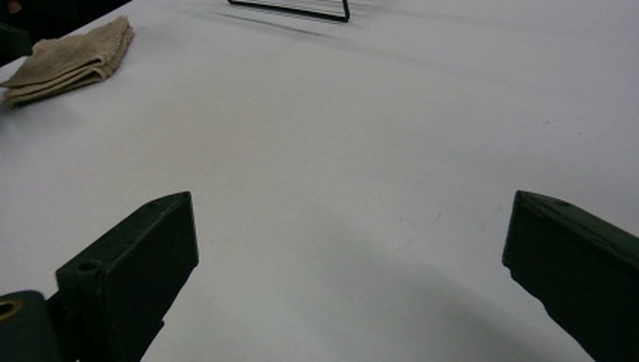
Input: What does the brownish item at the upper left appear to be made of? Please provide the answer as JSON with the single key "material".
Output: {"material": "fabric"}
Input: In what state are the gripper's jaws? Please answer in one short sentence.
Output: The gripper's jaws are open.
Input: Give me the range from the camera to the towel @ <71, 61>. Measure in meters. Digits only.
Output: 0.365
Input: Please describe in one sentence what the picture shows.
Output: The picture shows two dark gripper jaws above a mostly bare white surface, with a folded tan cloth at the upper left and part of a thin black frame at the top edge.
